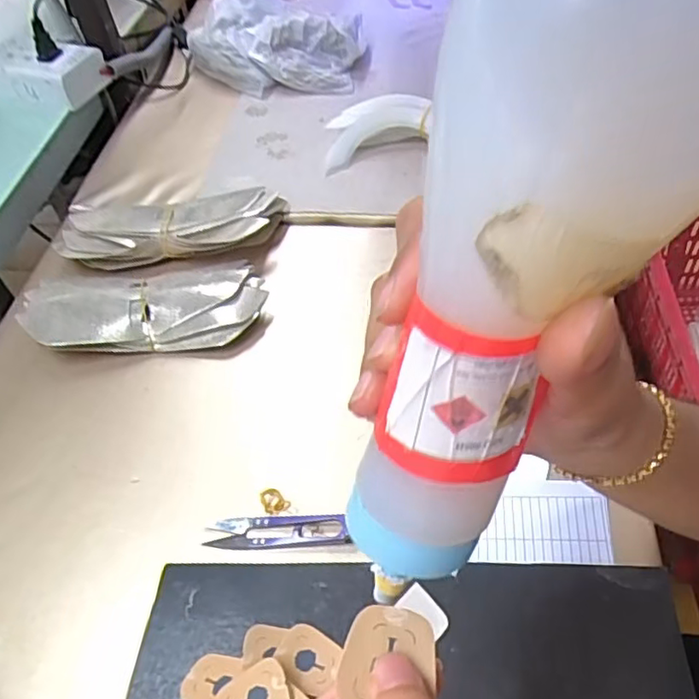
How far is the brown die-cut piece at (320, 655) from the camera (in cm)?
34.1
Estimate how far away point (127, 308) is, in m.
0.512
